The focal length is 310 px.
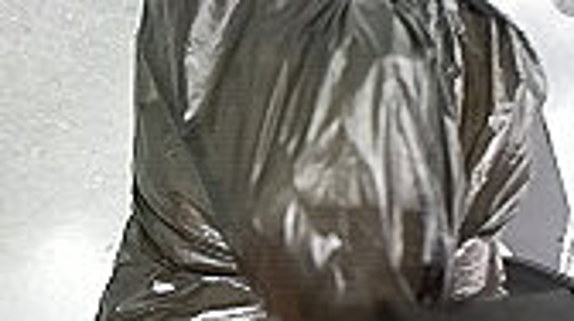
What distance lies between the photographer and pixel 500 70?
5.07 inches

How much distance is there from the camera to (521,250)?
0.50m

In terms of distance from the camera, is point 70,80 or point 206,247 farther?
point 70,80

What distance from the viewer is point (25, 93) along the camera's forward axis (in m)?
0.59

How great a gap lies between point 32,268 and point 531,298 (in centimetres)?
77.2

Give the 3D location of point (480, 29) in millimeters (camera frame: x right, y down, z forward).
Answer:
(82, -56, 132)

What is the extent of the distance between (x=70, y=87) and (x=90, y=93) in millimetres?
37

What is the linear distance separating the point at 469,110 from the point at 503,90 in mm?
15

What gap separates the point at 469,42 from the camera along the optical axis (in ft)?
0.43

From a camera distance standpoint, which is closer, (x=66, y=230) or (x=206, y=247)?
(x=206, y=247)

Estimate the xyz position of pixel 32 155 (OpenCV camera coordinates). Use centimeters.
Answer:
(-48.8, -1.0, 59.4)

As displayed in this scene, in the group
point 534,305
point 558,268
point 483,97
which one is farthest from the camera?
point 558,268

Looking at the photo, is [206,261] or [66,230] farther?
[66,230]

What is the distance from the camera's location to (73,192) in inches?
24.37

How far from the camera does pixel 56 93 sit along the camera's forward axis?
0.61m

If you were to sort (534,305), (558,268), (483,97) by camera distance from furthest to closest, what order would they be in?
(558,268) → (483,97) → (534,305)

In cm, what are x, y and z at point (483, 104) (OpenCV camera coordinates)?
(8.2, -2.4, 12.9)

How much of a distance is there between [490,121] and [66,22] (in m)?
0.76

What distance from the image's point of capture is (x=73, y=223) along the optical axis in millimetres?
618

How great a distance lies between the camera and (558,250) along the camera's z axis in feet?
1.68

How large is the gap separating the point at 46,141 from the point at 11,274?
0.849ft

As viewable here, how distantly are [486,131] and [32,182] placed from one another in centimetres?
74.0

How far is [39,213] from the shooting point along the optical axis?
1.967 ft
